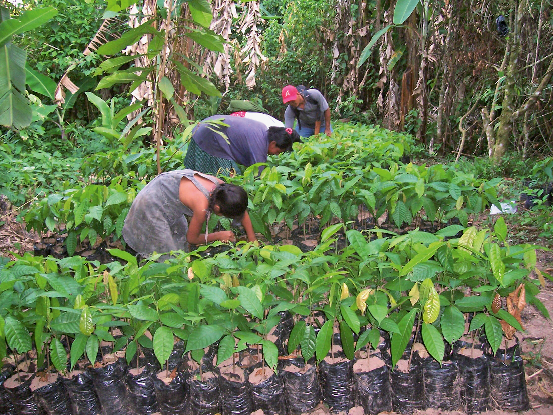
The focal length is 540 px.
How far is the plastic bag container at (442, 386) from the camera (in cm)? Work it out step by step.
Edges: (430, 356), (438, 409)
Real size ≈ 17.9 cm
Size in pixels = √((438 - 430)² + (409 - 356)²) = 54 px
Depth = focal length · real size / size in pixels = 540 · 17.9 / 54 = 179.0 cm
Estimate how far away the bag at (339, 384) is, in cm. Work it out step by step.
Edges: (335, 356), (339, 411)
Real size ≈ 17.5 cm
Size in pixels = √((339 - 335)² + (411 - 356)²) = 55 px
Depth = focal length · real size / size in pixels = 540 · 17.5 / 55 = 171.8 cm
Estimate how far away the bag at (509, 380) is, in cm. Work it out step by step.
Edges: (500, 350), (508, 410)
Real size ≈ 20.4 cm
Size in pixels = √((508 - 500)² + (410 - 350)²) = 61 px
Depth = focal length · real size / size in pixels = 540 · 20.4 / 61 = 180.6 cm
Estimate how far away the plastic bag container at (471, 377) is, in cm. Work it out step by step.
Edges: (465, 341), (476, 413)
Real size ≈ 23.1 cm
Size in pixels = √((476 - 465)² + (413 - 341)²) = 73 px
Depth = focal length · real size / size in pixels = 540 · 23.1 / 73 = 170.9 cm
